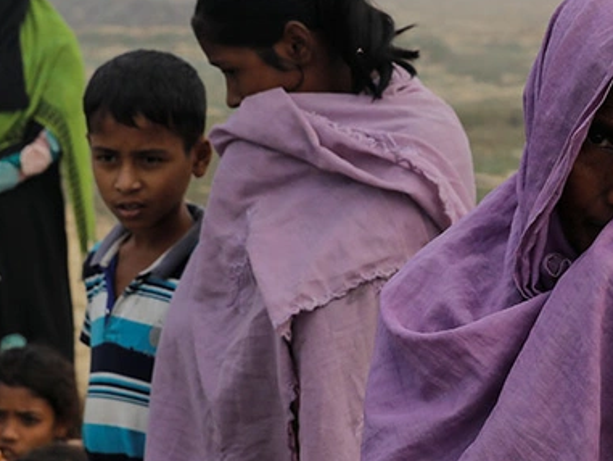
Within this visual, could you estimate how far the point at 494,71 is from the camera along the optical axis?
18.3m

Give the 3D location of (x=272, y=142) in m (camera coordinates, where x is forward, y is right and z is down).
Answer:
(2.38, -0.06, -0.15)

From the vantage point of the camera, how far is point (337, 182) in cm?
237

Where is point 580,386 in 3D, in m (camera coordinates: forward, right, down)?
(1.40, 0.28, 0.16)

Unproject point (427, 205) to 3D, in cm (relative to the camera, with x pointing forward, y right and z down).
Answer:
(235, 21, -4)

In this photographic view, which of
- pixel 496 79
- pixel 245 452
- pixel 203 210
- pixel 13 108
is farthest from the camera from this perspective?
pixel 496 79

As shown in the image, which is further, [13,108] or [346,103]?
[13,108]

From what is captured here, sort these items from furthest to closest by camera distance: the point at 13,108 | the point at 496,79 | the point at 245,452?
the point at 496,79 > the point at 13,108 > the point at 245,452

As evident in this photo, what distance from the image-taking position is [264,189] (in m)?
2.42

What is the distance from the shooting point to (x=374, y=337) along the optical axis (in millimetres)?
2282

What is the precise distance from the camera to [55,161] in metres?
4.55

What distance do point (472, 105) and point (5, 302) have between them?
1104cm

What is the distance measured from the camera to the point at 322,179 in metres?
2.37

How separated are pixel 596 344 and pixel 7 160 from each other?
3287 millimetres

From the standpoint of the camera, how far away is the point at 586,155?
5.03 ft

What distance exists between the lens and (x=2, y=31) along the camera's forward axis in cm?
456

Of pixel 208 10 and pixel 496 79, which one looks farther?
pixel 496 79

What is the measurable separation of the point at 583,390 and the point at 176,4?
75.5 feet

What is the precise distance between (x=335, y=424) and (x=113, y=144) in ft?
2.87

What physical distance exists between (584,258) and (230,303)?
104 centimetres

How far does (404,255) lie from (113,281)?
2.46ft

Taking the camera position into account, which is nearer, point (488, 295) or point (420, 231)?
point (488, 295)

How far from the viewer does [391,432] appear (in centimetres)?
163
